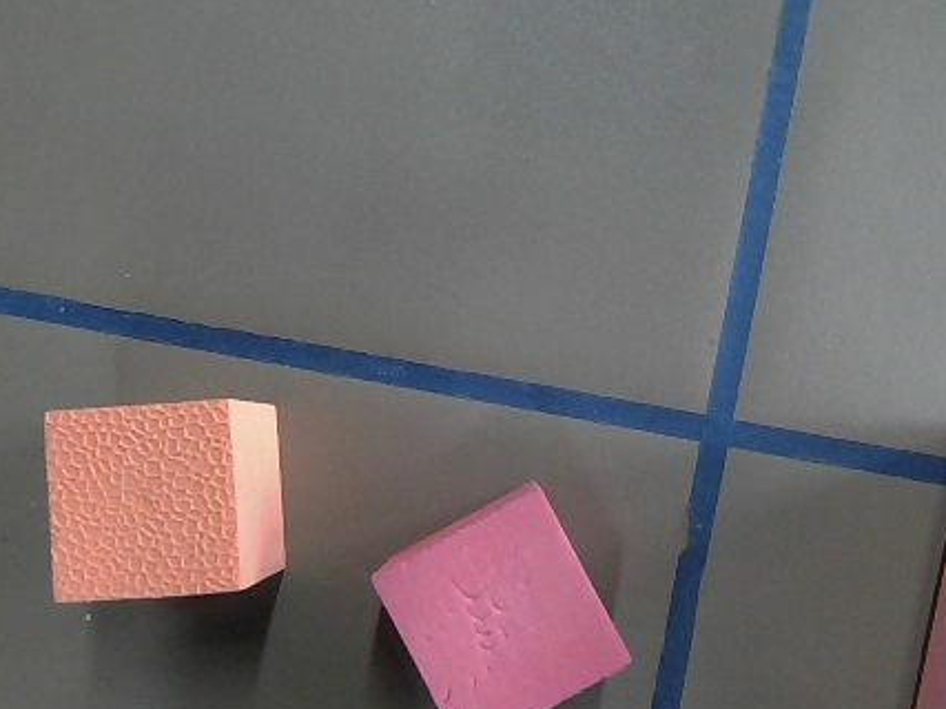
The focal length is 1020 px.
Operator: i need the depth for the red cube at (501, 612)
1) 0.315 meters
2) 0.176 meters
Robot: 1
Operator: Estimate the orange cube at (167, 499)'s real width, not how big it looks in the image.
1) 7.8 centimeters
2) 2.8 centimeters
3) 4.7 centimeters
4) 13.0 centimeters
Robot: 1
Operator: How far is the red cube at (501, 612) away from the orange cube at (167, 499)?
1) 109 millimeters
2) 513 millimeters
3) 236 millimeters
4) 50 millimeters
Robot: 1
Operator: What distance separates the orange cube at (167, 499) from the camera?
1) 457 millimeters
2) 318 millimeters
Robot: 2
